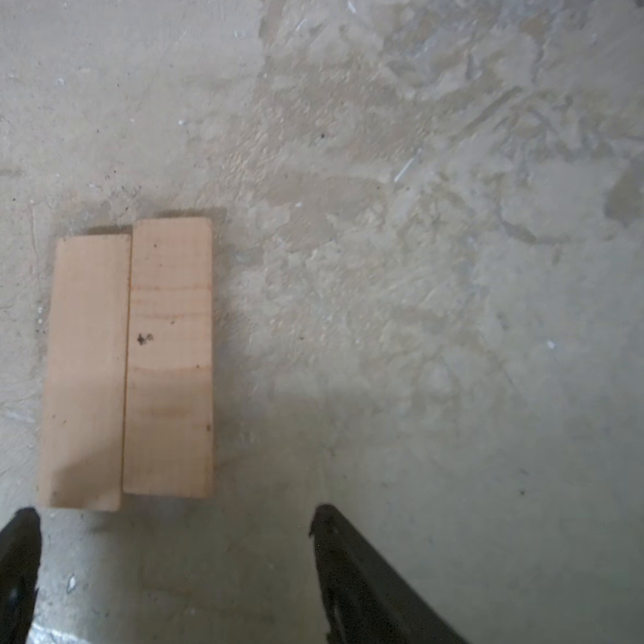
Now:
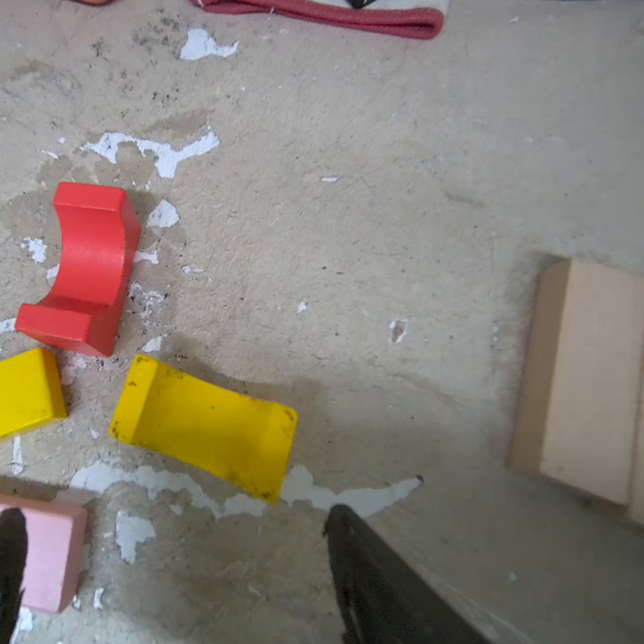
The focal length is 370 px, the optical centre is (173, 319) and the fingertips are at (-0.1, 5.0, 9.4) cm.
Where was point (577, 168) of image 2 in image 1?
[106, 97]
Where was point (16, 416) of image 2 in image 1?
out of view
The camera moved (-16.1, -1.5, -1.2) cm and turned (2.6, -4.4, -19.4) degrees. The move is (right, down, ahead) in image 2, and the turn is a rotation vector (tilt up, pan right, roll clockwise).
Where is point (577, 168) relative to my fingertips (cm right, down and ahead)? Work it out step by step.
Same point in image 1: (106, 97)
Lens distortion: small
With the camera's turn undone = (106, 97) rotated by (-2.6, 4.4, 19.4) degrees = (208, 115)
Disparity in x = 208 - 577 = -369 px
Pixels from centre = 208 - 173 = 35 px
Depth = (focal length * move right - pixels from centre * move ahead) / disparity = (370 * (-16.1) - 35 * (-1.2)) / (-369) = (-5957 - (-42)) / (-369) = -5915 / (-369) = 16.0 cm
Right of the camera: about 17.5 cm
Down from the camera: about -6.2 cm
Offset = (right, down, depth) - fingertips = (17.5, -6.2, 16.0) - (-0.1, 5.0, 9.4) = (17.6, -11.2, 6.6) cm
Is that point where the fingertips would close? no
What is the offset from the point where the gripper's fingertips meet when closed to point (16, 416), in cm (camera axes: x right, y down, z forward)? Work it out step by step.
Same point in image 1: out of view, so can't triangulate
Depth by eye: about 14.7 cm
Right of the camera: about -6.3 cm
Down from the camera: about 3.6 cm
Offset = (right, down, depth) - fingertips = (-6.3, 3.6, 14.7) - (-0.1, 5.0, 9.4) = (-6.2, -1.4, 5.3) cm
Is that point where the fingertips would close? no
